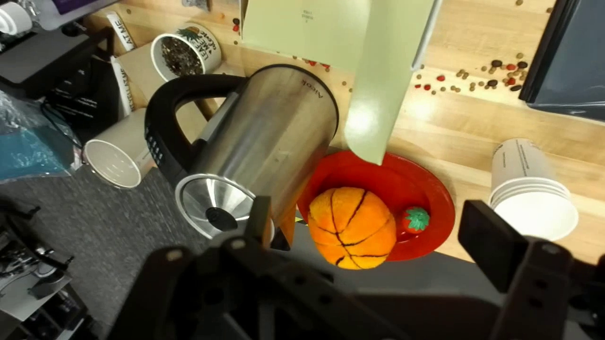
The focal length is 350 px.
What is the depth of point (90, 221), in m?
3.02
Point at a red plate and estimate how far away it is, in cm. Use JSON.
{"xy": [425, 189], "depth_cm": 52.6}
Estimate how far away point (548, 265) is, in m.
0.11
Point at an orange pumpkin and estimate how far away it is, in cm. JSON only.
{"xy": [352, 229], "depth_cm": 52.0}
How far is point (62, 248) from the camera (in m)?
3.59
